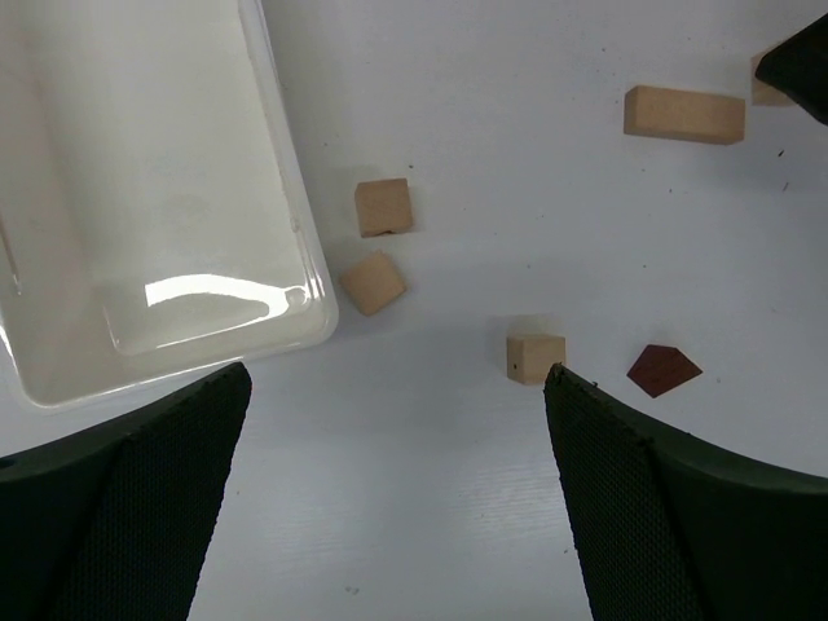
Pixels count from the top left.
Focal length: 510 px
(1) To bring the maroon block at pixel (663, 368) and the gripper together by moving only the maroon block at pixel (663, 368), which way should it go in the camera view: right or left?
Solution: left
(2) Because of the white tray at pixel (162, 252), which side of the frame is the safe lane, left or right?
Solution: right
